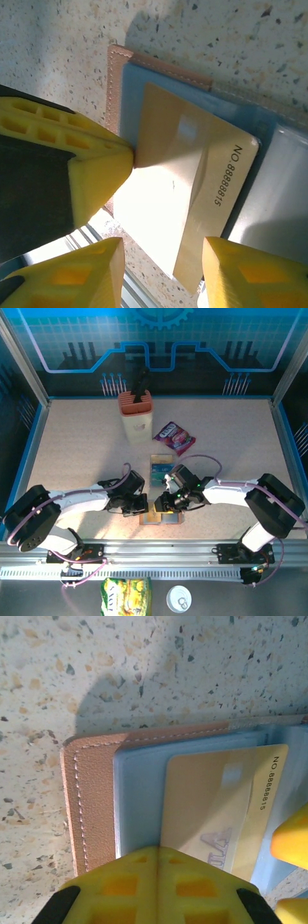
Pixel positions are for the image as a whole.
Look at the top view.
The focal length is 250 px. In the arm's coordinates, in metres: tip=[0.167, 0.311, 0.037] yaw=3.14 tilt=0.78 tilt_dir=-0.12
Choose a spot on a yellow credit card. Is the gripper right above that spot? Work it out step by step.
Yellow credit card: pixel (184, 192)
Going straight down, the gripper lands at: (191, 229)
Error right in the picture ≈ -0.005 m
Error up in the picture ≈ 0.016 m
Picture right, in the arm's axes = (cos(yaw), sin(yaw)) = (cos(3.14), sin(3.14)) = (-1.000, 0.002)
Picture up, in the arm's axes = (-sin(yaw), cos(yaw)) = (-0.002, -1.000)
Move = error right · picture right + error up · picture up = -0.005 · (-1.000, 0.002) + 0.016 · (-0.002, -1.000) = (0.005, -0.016) m
New position = tip + move = (0.167, 0.311) + (0.005, -0.016) = (0.172, 0.295) m
Distance to move = √(0.005² + (-0.016)²) = 0.017 m
Lined up (within 0.02 m)? 0.017 < 0.02, so yes
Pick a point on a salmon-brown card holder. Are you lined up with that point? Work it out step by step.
Salmon-brown card holder: pixel (117, 76)
Going straight down, the gripper lands at: (191, 229)
Error right in the picture ≈ -0.057 m
Error up in the picture ≈ 0.058 m
Picture right, in the arm's axes = (cos(yaw), sin(yaw)) = (cos(3.14), sin(3.14)) = (-1.000, 0.002)
Picture up, in the arm's axes = (-sin(yaw), cos(yaw)) = (-0.002, -1.000)
Move = error right · picture right + error up · picture up = -0.057 · (-1.000, 0.002) + 0.058 · (-0.002, -1.000) = (0.057, -0.058) m
New position = tip + move = (0.167, 0.311) + (0.057, -0.058) = (0.224, 0.253) m
Distance to move = √(0.057² + (-0.058)²) = 0.081 m
Lined up (within 0.02 m)? 0.081 ≥ 0.02, so no
